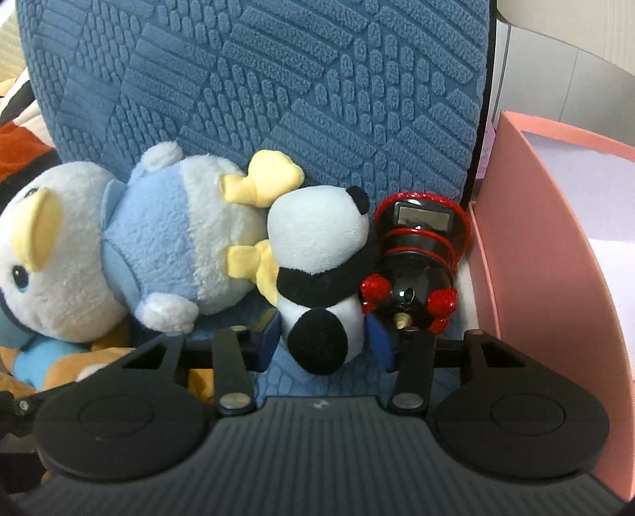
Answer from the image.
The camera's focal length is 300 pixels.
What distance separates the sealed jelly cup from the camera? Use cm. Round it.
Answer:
Sealed jelly cup not found.
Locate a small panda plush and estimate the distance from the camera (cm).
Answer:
(321, 278), 14 cm
